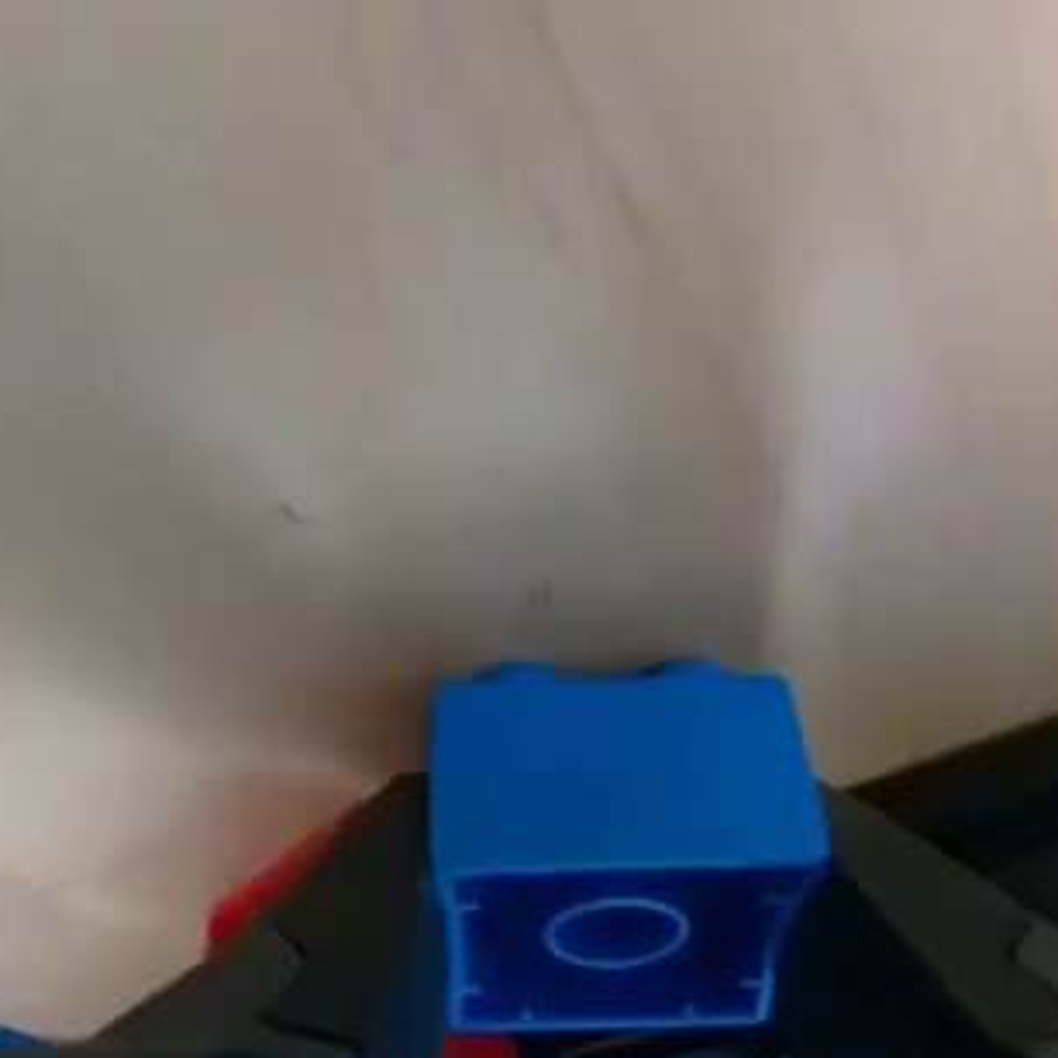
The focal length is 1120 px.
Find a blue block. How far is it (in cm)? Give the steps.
Pixel: (625, 794)
Endpoints: (434, 850), (826, 842)
Size in the image = √((826 - 434)² + (850 - 842)²) = 392 px
True size ≈ 3.0 cm
Distance from the camera = focal length · true size / size in the image = 1120 · 3.0 / 392 = 8.6 cm
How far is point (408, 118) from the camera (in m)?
0.063
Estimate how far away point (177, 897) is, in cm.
12.5
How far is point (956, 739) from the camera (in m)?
0.112
